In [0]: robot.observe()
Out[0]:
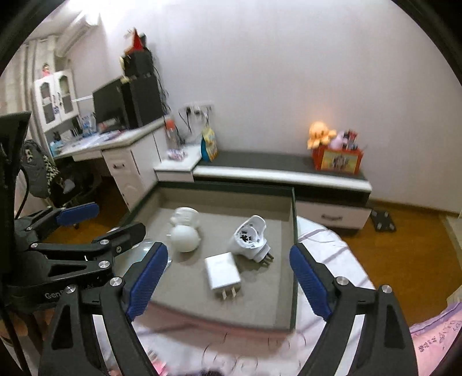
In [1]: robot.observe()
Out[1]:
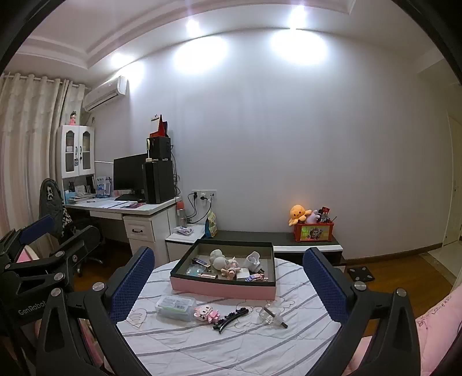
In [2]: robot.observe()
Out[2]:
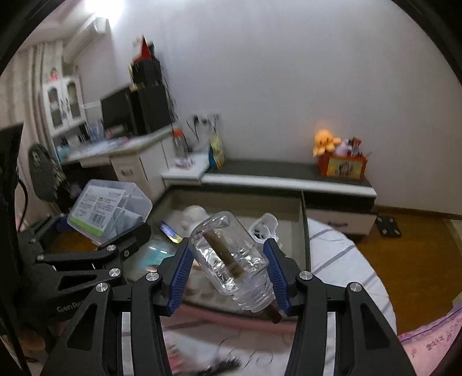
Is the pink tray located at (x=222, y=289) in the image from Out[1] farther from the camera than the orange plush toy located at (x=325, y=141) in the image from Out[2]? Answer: no
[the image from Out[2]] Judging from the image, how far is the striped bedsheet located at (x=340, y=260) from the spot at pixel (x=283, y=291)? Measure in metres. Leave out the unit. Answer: 0.218
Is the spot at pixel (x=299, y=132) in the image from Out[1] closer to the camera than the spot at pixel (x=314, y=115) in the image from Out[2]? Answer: no
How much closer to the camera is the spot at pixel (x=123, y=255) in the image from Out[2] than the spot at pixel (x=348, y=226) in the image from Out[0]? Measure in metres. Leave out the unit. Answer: 0.895
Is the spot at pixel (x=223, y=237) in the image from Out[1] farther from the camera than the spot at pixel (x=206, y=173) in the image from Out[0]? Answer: yes
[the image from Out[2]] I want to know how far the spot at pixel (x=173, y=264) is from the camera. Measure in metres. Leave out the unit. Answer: 0.087
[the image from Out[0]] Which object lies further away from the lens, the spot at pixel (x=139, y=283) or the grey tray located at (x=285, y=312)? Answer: grey tray located at (x=285, y=312)
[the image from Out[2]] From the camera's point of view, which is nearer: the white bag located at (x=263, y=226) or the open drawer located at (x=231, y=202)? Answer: white bag
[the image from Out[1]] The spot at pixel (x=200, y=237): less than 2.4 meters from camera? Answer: yes
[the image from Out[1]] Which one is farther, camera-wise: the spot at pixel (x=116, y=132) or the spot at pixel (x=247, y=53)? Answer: spot at pixel (x=116, y=132)
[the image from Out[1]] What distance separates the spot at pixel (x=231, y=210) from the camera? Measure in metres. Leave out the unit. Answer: 1.619
